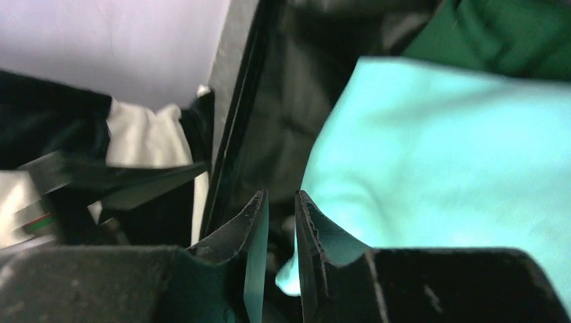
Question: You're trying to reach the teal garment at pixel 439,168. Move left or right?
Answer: Easy: right.

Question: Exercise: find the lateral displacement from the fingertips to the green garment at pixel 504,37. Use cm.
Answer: Looks like 13.3 centimetres to the right.

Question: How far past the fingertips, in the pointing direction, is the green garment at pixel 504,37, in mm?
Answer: 85 millimetres along the approach axis.

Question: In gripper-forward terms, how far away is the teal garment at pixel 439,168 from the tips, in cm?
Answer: Close to 2.9 centimetres.

